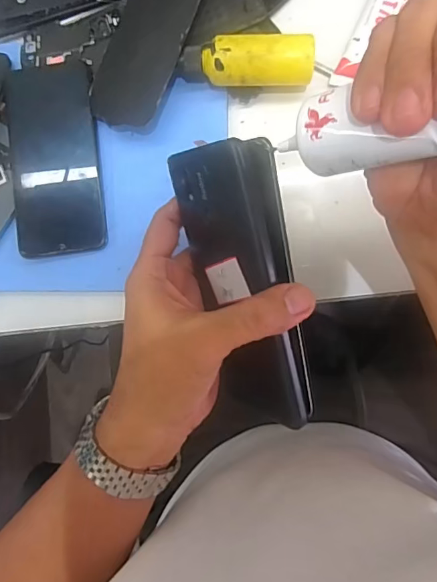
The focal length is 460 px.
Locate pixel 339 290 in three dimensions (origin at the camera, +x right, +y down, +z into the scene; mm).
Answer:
(91, -1, 357)

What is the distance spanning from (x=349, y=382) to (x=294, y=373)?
28.8cm

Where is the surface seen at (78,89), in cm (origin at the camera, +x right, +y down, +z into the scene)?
(-11.5, -16.6, 36.4)

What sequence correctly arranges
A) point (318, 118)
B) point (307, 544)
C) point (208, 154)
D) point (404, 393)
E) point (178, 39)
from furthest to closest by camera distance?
point (404, 393) → point (178, 39) → point (307, 544) → point (208, 154) → point (318, 118)

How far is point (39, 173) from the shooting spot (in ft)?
1.18

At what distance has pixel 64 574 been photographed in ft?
1.01

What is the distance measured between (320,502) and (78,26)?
0.42m

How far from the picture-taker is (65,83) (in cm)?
36.9

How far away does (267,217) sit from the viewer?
0.24 meters

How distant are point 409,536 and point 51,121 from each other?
1.275 ft

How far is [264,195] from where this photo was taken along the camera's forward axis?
239mm

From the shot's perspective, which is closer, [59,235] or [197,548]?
[197,548]

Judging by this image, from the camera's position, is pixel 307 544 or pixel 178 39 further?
pixel 178 39

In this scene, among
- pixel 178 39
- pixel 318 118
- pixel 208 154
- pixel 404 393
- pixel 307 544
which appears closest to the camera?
pixel 318 118

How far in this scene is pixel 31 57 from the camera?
38.3 cm

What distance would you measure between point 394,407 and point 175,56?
0.42 metres

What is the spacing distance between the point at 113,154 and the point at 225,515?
28.5 centimetres

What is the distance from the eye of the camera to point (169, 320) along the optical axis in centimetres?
25.2

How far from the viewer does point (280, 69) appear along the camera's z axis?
330 mm

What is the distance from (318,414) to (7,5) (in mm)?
490

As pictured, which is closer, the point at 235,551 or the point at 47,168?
the point at 235,551

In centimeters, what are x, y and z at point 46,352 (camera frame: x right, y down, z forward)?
(-27.0, 9.4, 72.1)

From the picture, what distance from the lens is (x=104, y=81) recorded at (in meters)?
0.36
